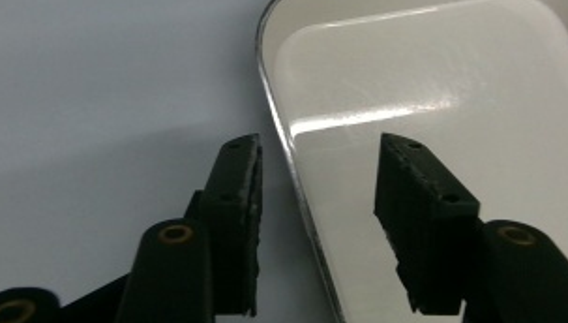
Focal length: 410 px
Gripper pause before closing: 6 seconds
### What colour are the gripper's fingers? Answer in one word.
Black

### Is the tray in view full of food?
No, it looks empty.

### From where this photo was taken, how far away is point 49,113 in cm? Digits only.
12.8

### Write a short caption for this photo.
Gripper over the edge of a tray

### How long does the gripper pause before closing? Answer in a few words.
6 seconds

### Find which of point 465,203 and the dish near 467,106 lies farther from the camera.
dish near 467,106

